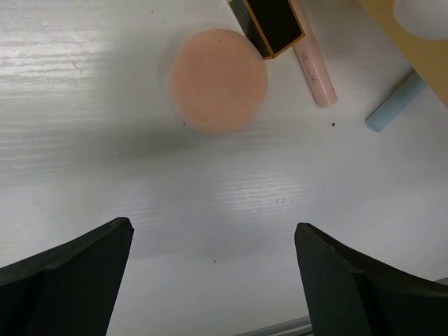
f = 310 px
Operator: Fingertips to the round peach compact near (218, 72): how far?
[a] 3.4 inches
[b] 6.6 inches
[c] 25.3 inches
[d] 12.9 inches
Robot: a
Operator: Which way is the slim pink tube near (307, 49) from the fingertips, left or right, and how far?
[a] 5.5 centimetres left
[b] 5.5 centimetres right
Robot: b
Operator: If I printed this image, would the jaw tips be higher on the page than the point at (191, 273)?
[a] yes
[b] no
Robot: a
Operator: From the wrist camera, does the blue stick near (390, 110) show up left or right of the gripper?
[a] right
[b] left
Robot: a
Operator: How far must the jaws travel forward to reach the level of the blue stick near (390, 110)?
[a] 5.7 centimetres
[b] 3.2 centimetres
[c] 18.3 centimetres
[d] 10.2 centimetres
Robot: d
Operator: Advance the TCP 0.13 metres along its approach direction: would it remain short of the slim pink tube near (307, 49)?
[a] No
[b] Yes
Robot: a
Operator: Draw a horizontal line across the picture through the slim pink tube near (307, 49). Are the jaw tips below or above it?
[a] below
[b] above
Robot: a
